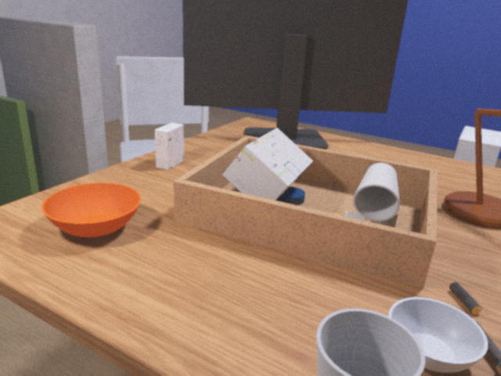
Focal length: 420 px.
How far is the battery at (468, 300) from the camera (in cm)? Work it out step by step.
Real size ≈ 5.0 cm
Edges: (451, 283), (479, 312)
Size in pixels = √((479 - 451)² + (312 - 283)²) = 40 px
Depth = focal length × real size / size in pixels = 420 × 5.0 / 40 = 52.5 cm
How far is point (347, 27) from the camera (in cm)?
106.8
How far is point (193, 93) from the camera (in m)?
1.105
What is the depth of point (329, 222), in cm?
59.9
